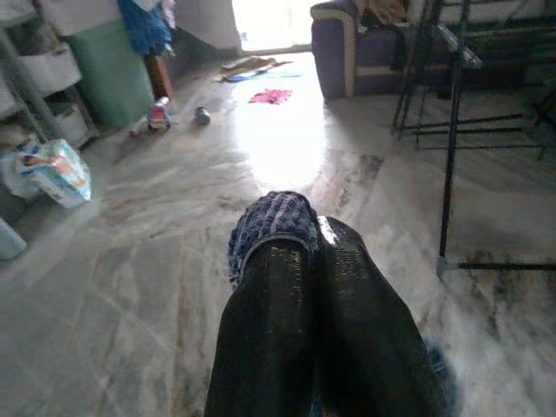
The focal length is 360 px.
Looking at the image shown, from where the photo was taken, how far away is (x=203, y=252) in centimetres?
106.0

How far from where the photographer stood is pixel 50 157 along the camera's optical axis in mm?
1269

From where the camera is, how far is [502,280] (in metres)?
0.872

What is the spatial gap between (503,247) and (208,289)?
0.800 metres

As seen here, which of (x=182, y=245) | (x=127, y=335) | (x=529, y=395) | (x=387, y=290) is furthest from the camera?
(x=182, y=245)

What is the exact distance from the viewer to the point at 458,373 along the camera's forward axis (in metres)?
0.721

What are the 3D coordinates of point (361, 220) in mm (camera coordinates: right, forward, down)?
(247, 1085, 35)

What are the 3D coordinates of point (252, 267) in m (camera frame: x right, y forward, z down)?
(-0.006, 0.069, 0.011)

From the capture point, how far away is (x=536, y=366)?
0.718 meters

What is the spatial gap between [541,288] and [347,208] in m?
0.543

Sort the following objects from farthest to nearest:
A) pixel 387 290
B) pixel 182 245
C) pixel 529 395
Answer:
pixel 182 245
pixel 529 395
pixel 387 290

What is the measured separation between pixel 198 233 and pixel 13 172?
0.708m

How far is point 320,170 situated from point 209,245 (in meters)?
0.500

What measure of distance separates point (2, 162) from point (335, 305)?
153.4cm

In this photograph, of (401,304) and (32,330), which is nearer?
(401,304)

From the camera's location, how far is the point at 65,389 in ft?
2.607

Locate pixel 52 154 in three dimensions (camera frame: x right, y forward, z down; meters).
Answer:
(-0.840, 1.287, -0.201)

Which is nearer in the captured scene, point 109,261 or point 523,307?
point 523,307

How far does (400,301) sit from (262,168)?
1.320m

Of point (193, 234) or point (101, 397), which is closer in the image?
point (101, 397)

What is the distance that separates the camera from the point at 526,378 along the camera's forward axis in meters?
0.702

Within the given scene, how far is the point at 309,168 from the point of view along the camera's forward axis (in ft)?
4.361

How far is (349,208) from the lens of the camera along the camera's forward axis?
1131 millimetres
